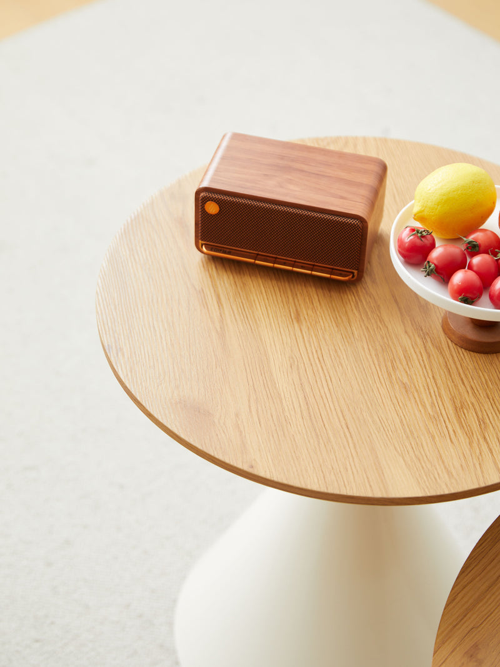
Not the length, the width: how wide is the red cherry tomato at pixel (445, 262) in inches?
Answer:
1.5
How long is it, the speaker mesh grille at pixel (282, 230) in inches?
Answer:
5.9
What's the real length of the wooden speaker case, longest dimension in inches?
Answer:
6.8
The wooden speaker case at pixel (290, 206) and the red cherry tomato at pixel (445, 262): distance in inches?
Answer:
5.8
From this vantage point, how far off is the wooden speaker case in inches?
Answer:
37.1
